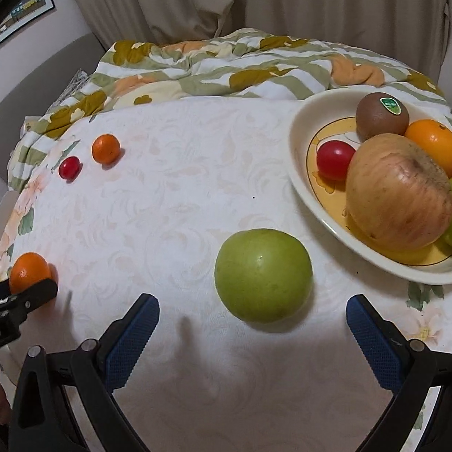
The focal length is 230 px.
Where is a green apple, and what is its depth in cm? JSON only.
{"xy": [263, 268], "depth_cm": 9.7}
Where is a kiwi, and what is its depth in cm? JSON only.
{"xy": [382, 113], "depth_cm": 14.6}
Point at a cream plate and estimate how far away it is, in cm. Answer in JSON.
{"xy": [320, 109], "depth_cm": 18.0}
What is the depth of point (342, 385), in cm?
10.6
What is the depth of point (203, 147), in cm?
20.6
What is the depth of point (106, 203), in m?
0.193
